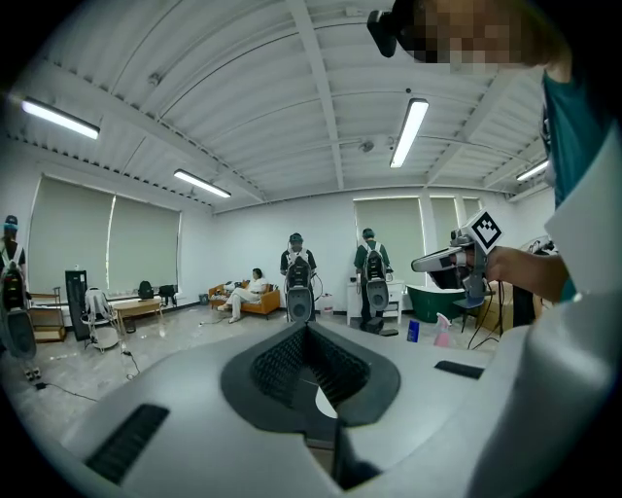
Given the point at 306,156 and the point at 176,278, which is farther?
the point at 176,278

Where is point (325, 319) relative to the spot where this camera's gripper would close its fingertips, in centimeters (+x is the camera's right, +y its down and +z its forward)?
(31.2, 142.6, 279.9)

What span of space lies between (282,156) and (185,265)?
380.0 cm

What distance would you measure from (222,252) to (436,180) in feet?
20.079

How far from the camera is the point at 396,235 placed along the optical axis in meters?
3.162

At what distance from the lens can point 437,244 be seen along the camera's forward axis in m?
2.873

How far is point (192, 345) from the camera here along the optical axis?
1.637 m

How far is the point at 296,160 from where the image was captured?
2.427 m

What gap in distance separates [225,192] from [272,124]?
172.5cm

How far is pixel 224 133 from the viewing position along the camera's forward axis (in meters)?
1.562

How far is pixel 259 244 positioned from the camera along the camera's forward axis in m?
3.840

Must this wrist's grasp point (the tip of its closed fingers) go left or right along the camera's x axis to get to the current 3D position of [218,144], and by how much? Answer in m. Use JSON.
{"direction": "left", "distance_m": 1.405}

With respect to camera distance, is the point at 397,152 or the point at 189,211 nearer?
the point at 397,152

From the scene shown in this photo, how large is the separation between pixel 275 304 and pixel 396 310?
2.624 meters

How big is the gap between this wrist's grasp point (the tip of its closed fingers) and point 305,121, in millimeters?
2234

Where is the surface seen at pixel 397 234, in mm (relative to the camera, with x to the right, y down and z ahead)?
(2080, -344, 3153)

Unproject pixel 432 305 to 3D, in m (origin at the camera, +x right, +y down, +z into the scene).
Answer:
(2.285, 1.051, 2.153)

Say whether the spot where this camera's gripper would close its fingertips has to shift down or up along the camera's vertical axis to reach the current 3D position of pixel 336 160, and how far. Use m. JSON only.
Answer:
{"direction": "up", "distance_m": 1.497}

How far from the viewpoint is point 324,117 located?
4.849 feet

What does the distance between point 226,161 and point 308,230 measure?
2.271m

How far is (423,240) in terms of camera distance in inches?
118.10

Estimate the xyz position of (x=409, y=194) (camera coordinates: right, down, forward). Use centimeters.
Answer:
(245.8, -136.8, 308.5)

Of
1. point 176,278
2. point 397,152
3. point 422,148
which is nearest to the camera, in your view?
point 397,152

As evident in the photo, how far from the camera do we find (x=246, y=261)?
3.889m

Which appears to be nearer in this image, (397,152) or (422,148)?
(397,152)

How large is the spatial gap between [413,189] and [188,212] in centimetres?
612.3

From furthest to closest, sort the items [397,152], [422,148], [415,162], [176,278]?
1. [176,278]
2. [415,162]
3. [422,148]
4. [397,152]
